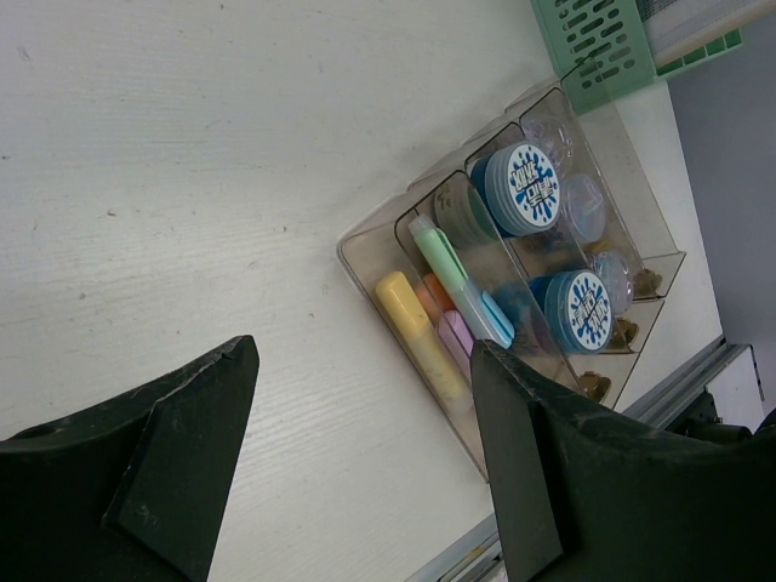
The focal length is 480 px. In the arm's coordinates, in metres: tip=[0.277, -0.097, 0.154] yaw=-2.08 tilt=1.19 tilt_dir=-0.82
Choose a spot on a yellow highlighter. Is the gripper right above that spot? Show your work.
Yellow highlighter: pixel (397, 296)
Going straight down, the gripper lands at: (216, 367)
Error right in the image ≈ 0.107 m
Error up in the image ≈ 0.048 m
Image right, in the arm's axes = (cos(yaw), sin(yaw)) = (cos(-2.08), sin(-2.08)) = (-0.487, -0.873)
Image up, in the arm's axes = (-sin(yaw), cos(yaw)) = (0.873, -0.487)
Move = error right × image right + error up × image up = 0.107 × (-0.487, -0.873) + 0.048 × (0.873, -0.487) = (-0.010, -0.117) m
Goal = tip + move = (0.277, -0.097) + (-0.010, -0.117) = (0.267, -0.214) m
Length of the move = √((-0.010)² + (-0.117)²) = 0.117 m
Lined up (within 0.02 m)? 0.117 ≥ 0.02, so no
